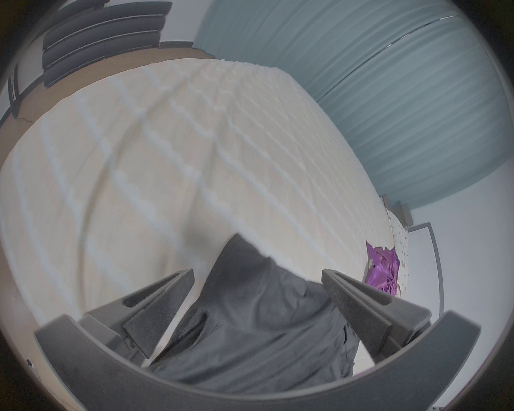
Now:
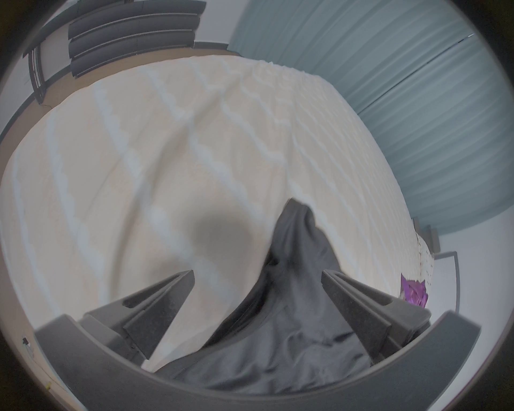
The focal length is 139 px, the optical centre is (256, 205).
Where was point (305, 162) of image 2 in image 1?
[238, 137]
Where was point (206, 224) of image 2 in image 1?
[152, 178]
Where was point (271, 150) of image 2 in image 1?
[205, 129]
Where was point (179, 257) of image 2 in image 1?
[133, 200]
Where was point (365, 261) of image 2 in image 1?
[308, 219]
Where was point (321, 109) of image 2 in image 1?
[267, 97]
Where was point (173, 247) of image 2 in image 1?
[130, 193]
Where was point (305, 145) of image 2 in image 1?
[239, 125]
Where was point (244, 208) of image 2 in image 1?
[179, 168]
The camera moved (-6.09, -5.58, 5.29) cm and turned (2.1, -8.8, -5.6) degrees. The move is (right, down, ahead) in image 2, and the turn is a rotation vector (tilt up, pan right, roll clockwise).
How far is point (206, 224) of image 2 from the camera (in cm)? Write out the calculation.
Same point in image 1: (152, 178)
Lens distortion: too large to triangulate
Depth: about 11.6 cm
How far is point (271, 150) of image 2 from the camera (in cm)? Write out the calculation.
Same point in image 1: (205, 129)
Lens distortion: too large to triangulate
Depth: about 17.5 cm
